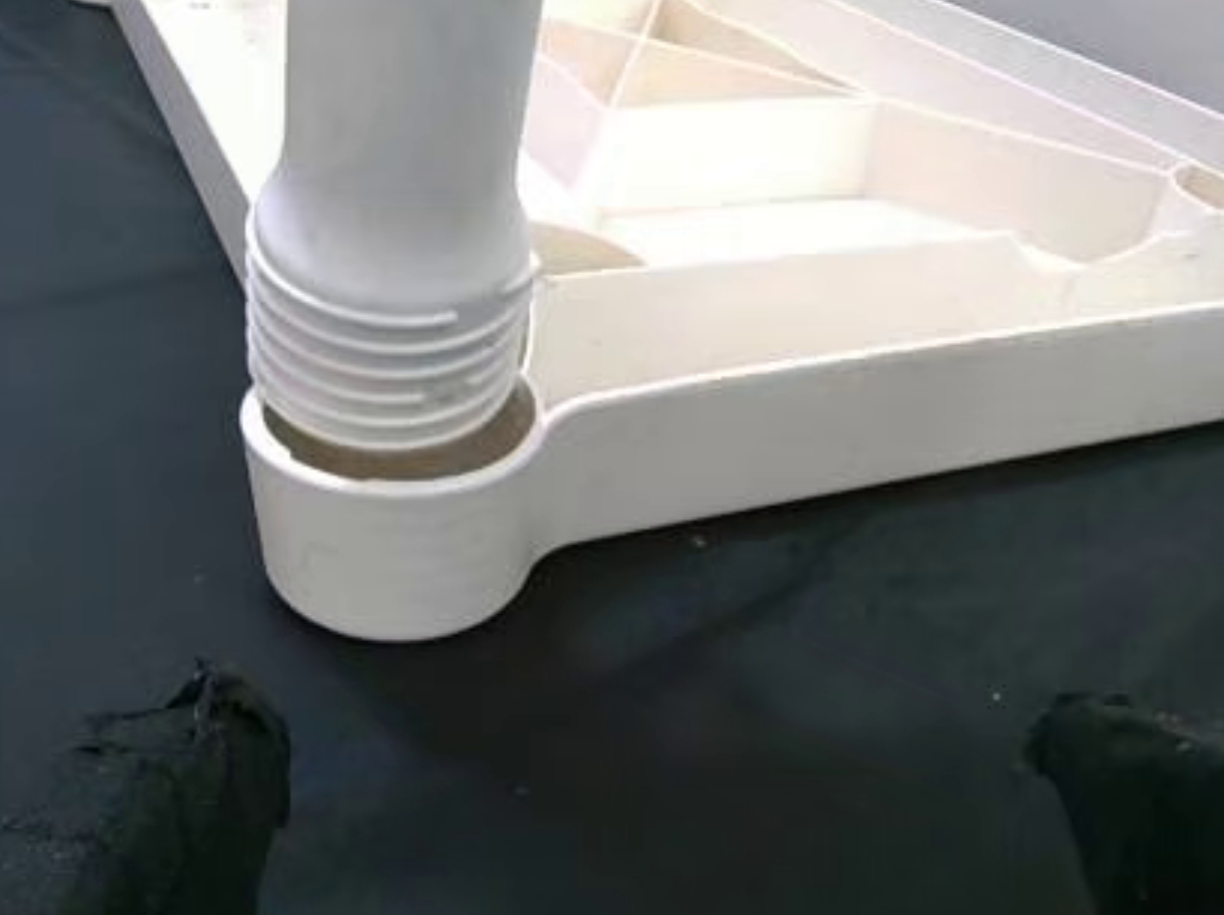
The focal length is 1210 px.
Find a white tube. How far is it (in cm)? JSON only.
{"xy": [387, 246], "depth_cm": 18.5}
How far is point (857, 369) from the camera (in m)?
0.250
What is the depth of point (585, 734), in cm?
22.2
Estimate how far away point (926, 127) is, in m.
0.429
